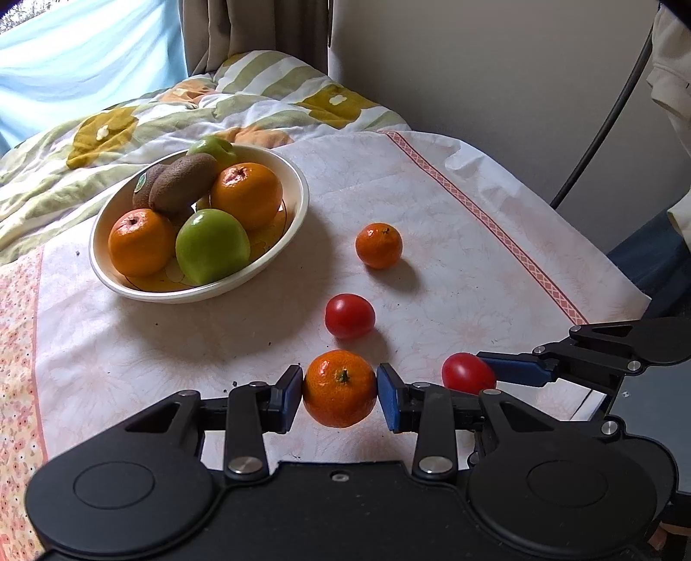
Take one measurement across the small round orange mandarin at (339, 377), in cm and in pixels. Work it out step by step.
Actual span ≈ 3.6 cm
Endpoints: (339, 349), (339, 428)
Apparent span = 428 - 349 = 79 px
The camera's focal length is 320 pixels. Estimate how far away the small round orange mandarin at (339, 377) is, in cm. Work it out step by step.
Depth = focal length × actual span / apparent span = 320 × 3.6 / 79 = 14.6 cm
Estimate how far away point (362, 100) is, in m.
0.77
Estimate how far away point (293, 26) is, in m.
0.96
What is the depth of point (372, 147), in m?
0.36
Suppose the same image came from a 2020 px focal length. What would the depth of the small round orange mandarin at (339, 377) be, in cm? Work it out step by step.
Depth = focal length × actual span / apparent span = 2020 × 3.6 / 79 = 92.1 cm
